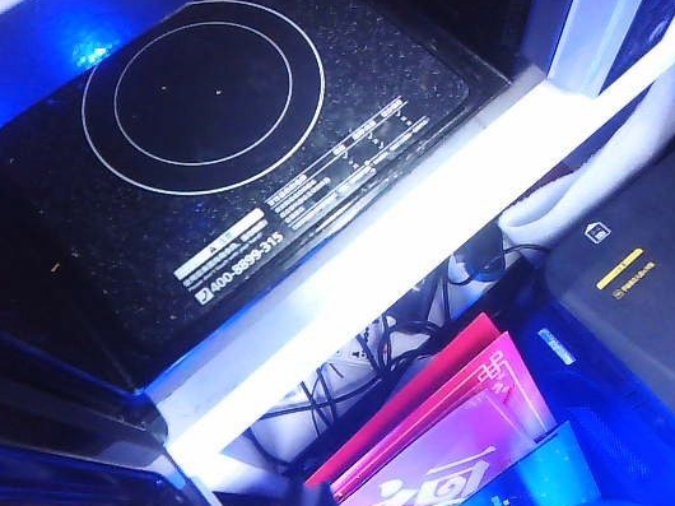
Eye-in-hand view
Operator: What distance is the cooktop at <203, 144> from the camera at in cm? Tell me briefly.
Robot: 37.3 cm or so.
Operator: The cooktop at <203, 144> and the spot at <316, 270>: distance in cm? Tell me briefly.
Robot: Close to 10.8 cm.
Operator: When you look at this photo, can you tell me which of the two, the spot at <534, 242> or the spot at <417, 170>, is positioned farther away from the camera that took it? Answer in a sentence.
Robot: I'd go with the spot at <534, 242>.
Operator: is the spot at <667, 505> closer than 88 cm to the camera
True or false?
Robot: True
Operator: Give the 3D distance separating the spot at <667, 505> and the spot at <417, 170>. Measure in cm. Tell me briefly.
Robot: Around 53.6 cm.
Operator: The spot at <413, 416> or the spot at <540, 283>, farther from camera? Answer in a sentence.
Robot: The spot at <540, 283> is the farther one.
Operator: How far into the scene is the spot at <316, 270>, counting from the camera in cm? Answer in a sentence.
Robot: It's about 36.3 cm away.
